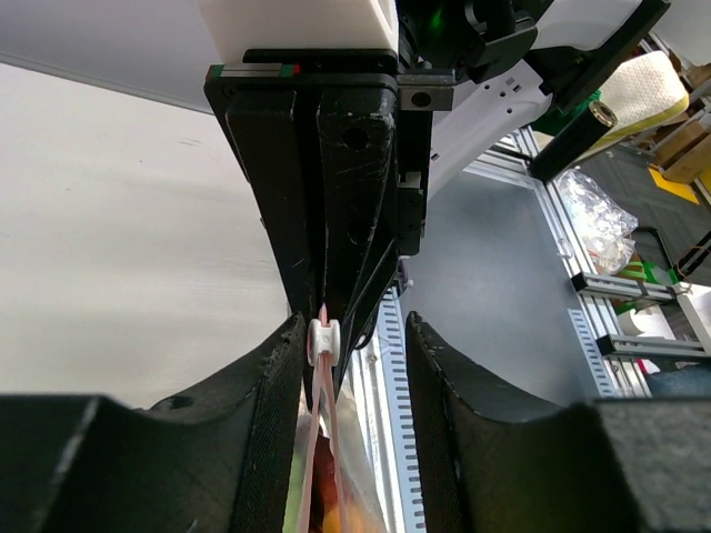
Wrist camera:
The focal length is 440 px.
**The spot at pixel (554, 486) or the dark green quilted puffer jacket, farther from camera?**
Not found.

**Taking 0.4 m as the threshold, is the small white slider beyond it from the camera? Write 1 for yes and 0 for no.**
0

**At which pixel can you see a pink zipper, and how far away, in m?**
(322, 383), 0.163 m

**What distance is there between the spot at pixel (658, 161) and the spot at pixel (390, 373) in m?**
4.261 m.

